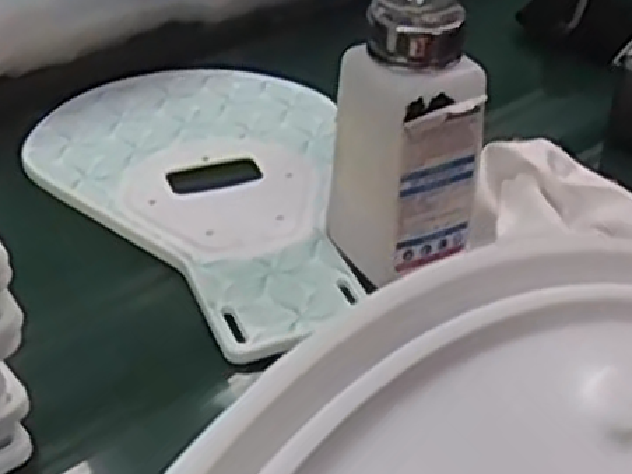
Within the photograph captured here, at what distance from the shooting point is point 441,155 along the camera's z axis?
1.364 ft

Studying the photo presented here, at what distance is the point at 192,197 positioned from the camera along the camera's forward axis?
1.653ft

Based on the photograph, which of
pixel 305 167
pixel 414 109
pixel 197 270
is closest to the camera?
pixel 414 109

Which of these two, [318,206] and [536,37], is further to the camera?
[536,37]

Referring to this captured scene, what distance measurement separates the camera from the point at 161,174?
1.711 feet

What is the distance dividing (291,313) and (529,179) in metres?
0.140

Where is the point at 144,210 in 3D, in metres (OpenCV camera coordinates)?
(-0.085, -0.013, 0.491)

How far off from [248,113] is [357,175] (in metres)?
0.157

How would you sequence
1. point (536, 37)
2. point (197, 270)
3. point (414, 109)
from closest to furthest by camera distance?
point (414, 109) → point (197, 270) → point (536, 37)

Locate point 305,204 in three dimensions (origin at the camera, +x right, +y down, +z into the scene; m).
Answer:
(-0.005, -0.016, 0.497)

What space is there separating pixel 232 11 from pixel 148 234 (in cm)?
26.5

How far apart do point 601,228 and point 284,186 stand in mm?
165

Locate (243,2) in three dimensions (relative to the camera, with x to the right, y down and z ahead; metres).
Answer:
(-0.051, -0.166, 0.692)

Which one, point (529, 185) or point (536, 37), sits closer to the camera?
point (529, 185)

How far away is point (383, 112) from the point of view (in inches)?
15.92

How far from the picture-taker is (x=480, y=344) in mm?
99

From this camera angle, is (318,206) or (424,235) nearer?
(424,235)

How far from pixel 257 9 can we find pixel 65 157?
0.229 metres

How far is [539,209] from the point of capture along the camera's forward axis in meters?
0.462

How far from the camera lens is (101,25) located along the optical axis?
2.071 ft

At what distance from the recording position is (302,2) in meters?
0.702

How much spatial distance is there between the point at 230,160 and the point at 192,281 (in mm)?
105

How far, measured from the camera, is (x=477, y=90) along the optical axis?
0.406 meters
